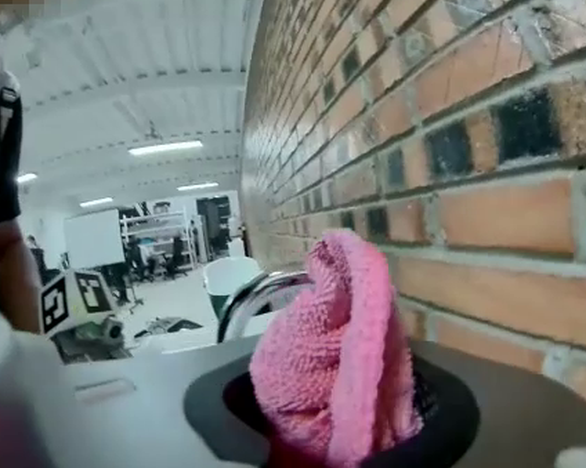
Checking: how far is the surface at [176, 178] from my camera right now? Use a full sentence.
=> Measured from the camera, the surface at [176, 178] is 14ft away.
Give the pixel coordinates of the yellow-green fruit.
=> There isn't a yellow-green fruit in this view.
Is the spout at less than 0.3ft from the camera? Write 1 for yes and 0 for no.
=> 0
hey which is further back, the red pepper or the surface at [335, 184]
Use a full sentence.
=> I can't see the red pepper here.
